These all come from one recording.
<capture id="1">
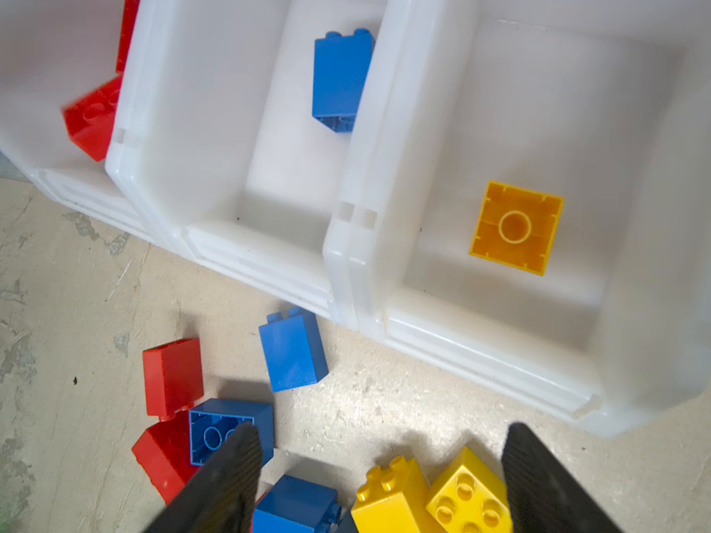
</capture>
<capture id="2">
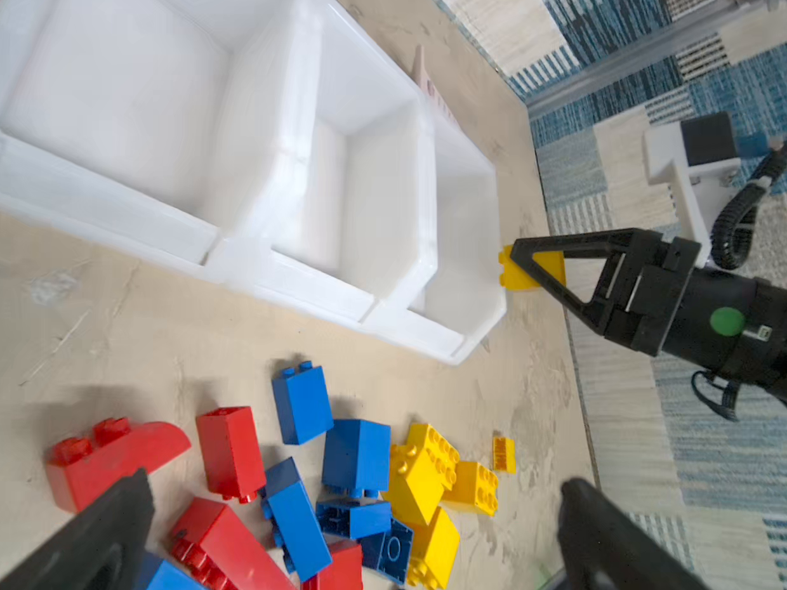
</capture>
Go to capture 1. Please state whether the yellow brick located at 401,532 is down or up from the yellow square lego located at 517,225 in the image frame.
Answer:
down
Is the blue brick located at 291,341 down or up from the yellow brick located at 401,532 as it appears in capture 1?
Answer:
up
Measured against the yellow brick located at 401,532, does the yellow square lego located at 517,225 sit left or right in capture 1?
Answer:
right
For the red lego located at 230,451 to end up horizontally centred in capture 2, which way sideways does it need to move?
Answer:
right
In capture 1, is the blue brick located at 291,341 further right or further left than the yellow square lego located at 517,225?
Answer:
left
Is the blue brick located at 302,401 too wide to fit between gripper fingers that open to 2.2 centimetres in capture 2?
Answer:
yes
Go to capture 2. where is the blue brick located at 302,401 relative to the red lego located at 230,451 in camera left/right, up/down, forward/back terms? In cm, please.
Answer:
right by 2.9, up by 0.6 and forward by 5.6
